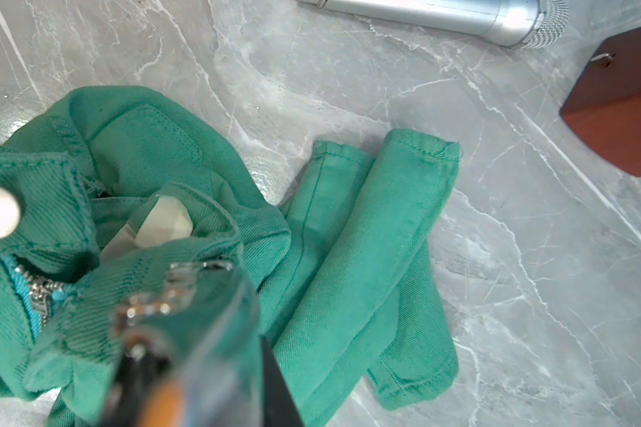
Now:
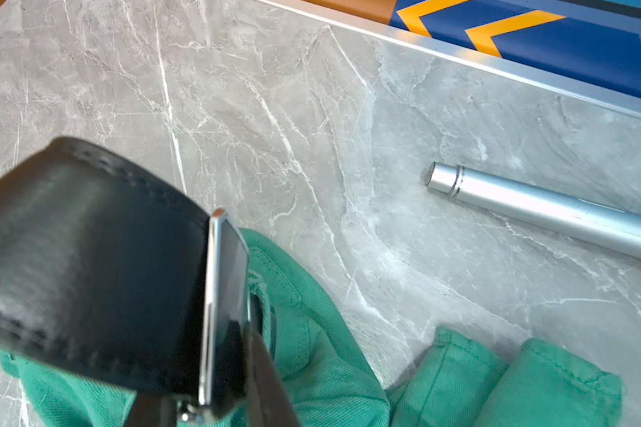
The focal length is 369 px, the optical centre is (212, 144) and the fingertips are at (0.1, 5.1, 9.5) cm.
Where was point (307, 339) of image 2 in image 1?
[211, 194]
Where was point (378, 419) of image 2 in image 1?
[281, 251]
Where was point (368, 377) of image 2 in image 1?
[270, 214]
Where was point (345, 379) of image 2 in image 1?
[249, 223]
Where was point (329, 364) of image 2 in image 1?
[233, 213]
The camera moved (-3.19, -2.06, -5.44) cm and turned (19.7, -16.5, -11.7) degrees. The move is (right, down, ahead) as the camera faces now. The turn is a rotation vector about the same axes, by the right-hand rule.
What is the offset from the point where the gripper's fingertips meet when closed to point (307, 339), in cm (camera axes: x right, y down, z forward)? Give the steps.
Same point in image 1: (211, 194)
Lens distortion: small
Corrected for the turn = (211, 194) rotated by (-19.7, 16.5, 11.7) degrees = (300, 351)
Shift in y = 351 - 339 = 12 px
Pixels from centre = 351 - 144 = 207 px
Depth = (focal length * move down - pixels from centre * move ahead) / shift = (369 * (-2.06) - 207 * (-5.44)) / 12 = (-760.14 - (-1126.08)) / 12 = 365.94 / 12 = 30.5 cm
Right of the camera ~ 7.9 cm
Down from the camera ~ 15.2 cm
From the fingertips = (right, down, depth) - fingertips = (7.9, 15.2, 30.5) - (0.1, 5.1, 9.5) = (7.8, 10.1, 21.0) cm
Between the fingers? no
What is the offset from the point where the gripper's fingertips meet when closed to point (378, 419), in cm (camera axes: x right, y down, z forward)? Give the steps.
Same point in image 1: (281, 251)
Lens distortion: small, but non-square pixels can throw off triangulation
Depth ~ 26.3 cm
Right of the camera ~ 12.0 cm
Down from the camera ~ 18.4 cm
From the fingertips = (right, down, depth) - fingertips = (12.0, 18.4, 26.3) - (0.1, 5.1, 9.5) = (11.9, 13.3, 16.8) cm
Between the fingers? no
